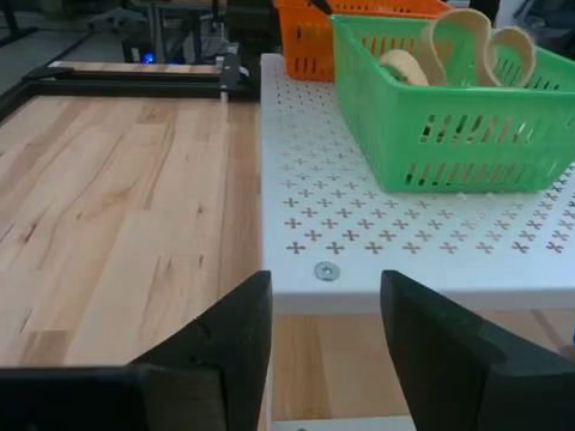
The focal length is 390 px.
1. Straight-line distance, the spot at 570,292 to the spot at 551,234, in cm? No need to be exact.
4 cm.
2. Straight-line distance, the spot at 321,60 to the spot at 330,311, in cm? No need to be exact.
23 cm.
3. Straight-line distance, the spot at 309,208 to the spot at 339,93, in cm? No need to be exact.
12 cm.
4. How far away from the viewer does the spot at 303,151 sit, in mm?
224 mm.
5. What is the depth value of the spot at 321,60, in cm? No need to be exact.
31 cm.
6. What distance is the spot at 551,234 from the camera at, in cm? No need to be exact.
17 cm.
